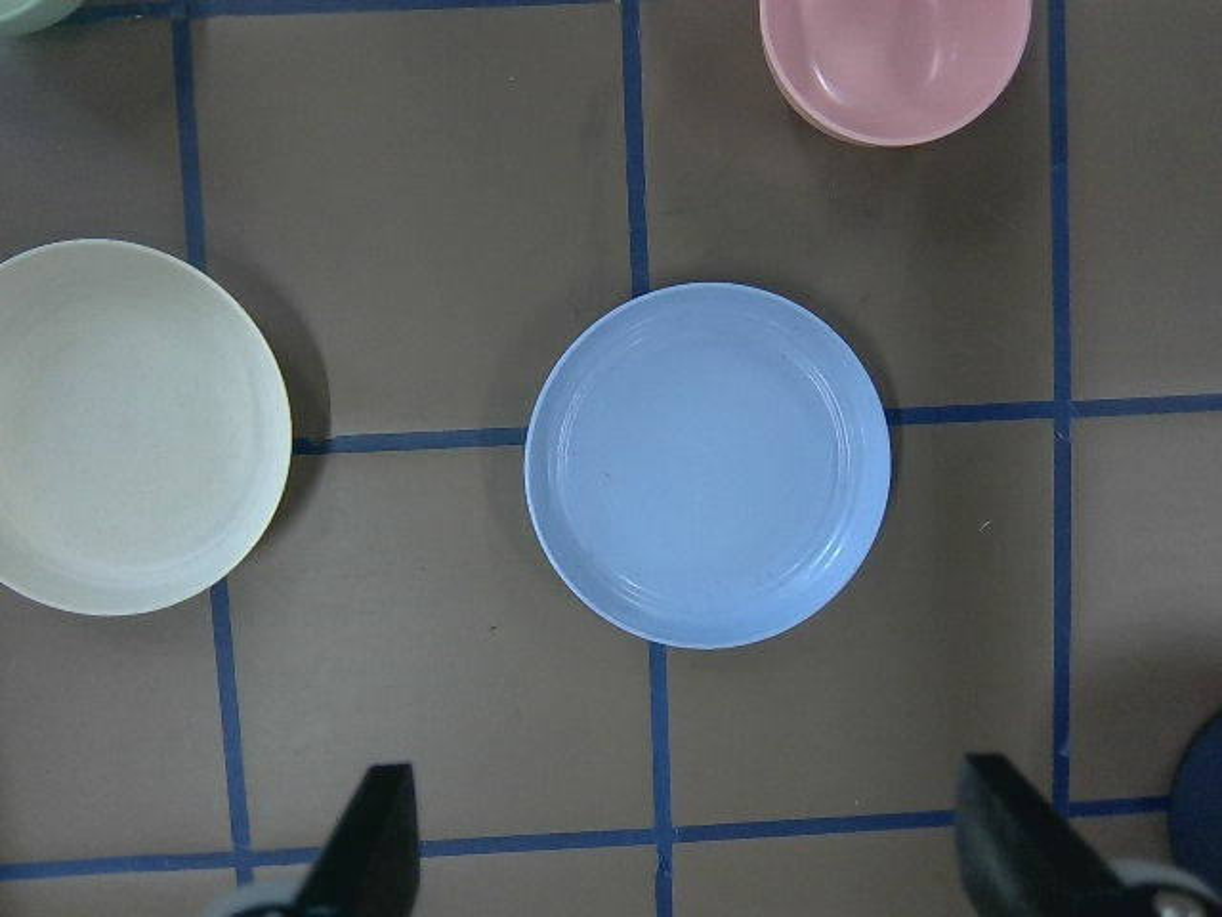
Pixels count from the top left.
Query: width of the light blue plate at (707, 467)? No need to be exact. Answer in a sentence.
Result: I'd estimate 20 centimetres.
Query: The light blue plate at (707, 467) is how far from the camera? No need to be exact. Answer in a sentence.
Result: I'd estimate 50 centimetres.
